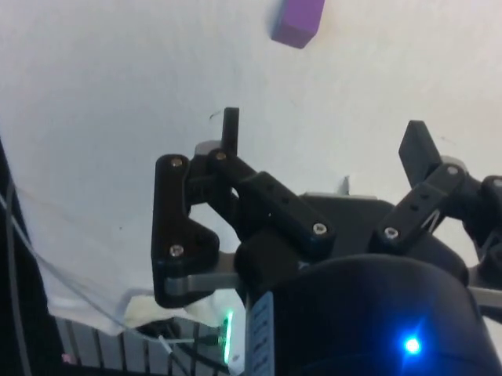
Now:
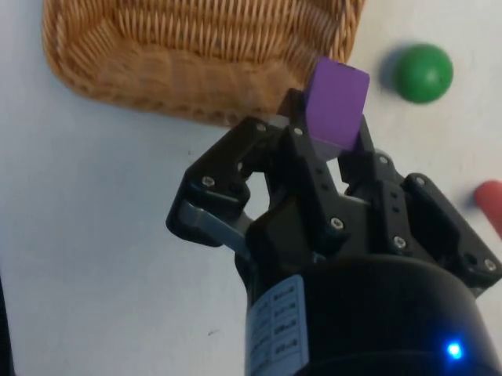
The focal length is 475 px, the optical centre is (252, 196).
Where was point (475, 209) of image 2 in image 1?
out of view
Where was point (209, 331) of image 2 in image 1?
[204, 119]
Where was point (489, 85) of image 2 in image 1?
out of view
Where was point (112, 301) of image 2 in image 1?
[91, 79]
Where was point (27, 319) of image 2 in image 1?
[4, 105]
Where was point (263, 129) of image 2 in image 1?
moved
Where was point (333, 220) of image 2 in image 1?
moved
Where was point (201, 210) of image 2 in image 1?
moved
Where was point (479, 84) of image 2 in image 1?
out of view
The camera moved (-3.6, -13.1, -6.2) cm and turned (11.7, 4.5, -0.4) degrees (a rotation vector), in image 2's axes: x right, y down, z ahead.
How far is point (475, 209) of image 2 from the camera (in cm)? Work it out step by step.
Same point in image 1: out of view, so can't triangulate
Estimated depth ≈ 44.8 cm
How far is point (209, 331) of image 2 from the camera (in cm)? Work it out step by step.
Same point in image 1: (204, 119)
Lens distortion: small
Corrected for the turn = (204, 119) rotated by (-11.7, -4.5, 0.4) degrees = (167, 216)
Disparity in y = 216 - 331 = -115 px
Pixels from centre = 216 - 196 = 20 px
Depth = (focal length * move down - pixels from centre * move ahead) / disparity = (475 * (-13.1) - 20 * (-6.2)) / (-115) = (-6222.5 - (-124)) / (-115) = -6098.5 / (-115) = 53.0 cm
